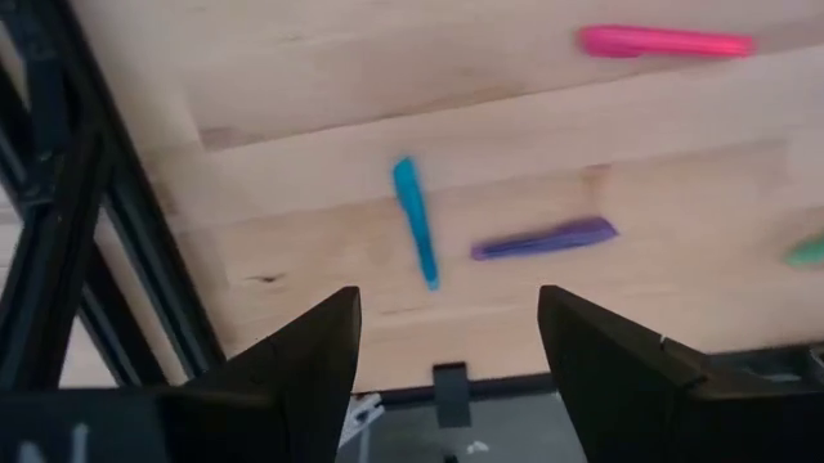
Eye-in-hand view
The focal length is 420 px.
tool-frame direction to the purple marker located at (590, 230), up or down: down
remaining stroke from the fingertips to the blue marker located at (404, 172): 5.9 inches
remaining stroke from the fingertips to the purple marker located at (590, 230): 5.7 inches
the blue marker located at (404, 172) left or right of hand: left
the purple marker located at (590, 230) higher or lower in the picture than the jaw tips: higher
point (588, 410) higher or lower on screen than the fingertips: lower
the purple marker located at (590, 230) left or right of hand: right
